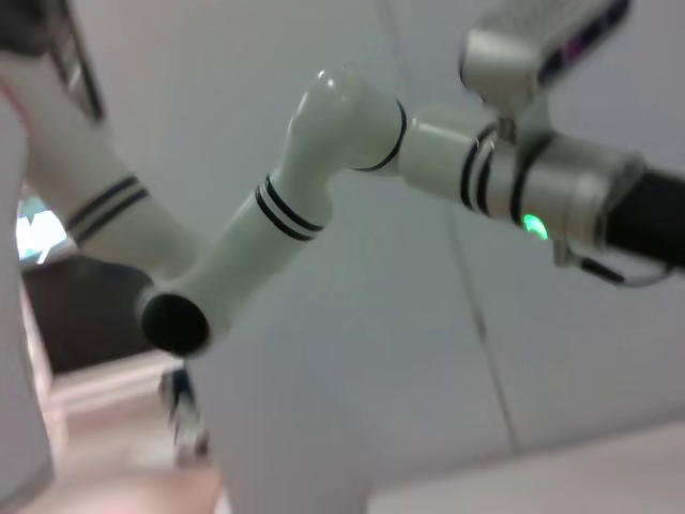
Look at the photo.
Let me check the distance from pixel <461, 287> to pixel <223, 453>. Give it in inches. 15.7 inches
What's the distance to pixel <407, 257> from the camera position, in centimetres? 85.3 centimetres
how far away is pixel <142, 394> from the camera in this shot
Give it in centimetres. 260.5 centimetres
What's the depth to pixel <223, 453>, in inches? 35.4 inches
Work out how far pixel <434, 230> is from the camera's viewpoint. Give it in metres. 0.846 metres
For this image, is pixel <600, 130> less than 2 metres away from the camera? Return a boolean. true
